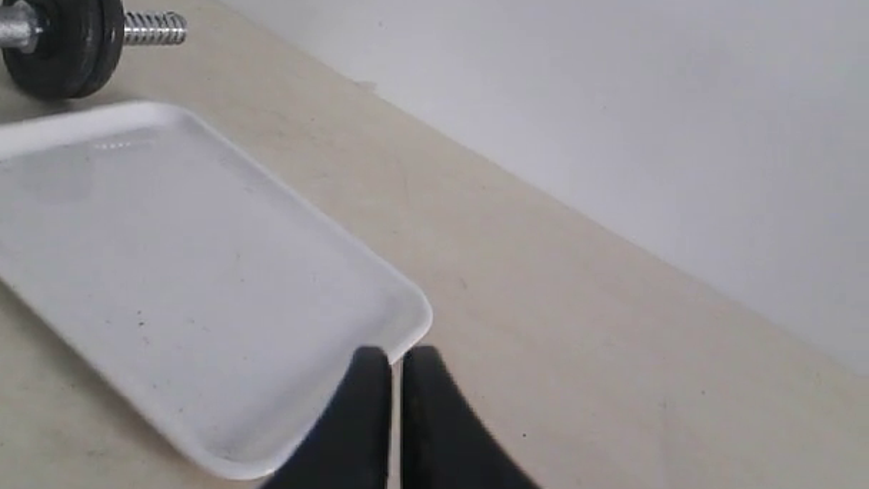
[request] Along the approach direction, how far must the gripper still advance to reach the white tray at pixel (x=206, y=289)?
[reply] About 0.244 metres.
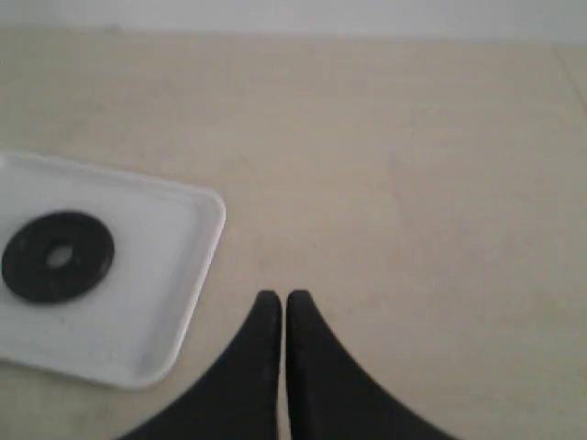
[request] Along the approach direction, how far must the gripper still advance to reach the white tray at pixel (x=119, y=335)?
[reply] About 0.211 metres.
